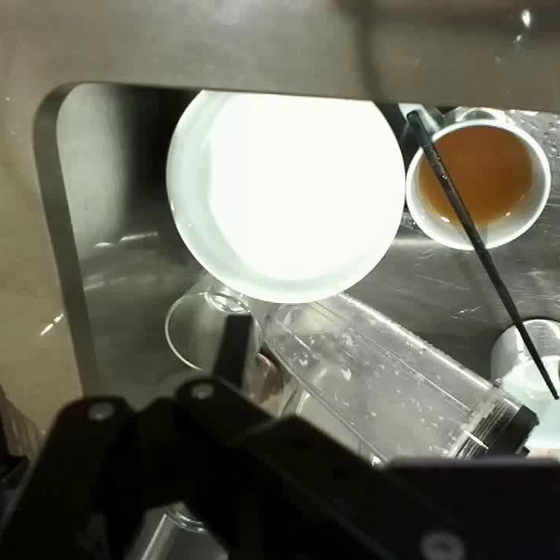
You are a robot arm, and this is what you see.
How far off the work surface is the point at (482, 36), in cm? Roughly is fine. 0
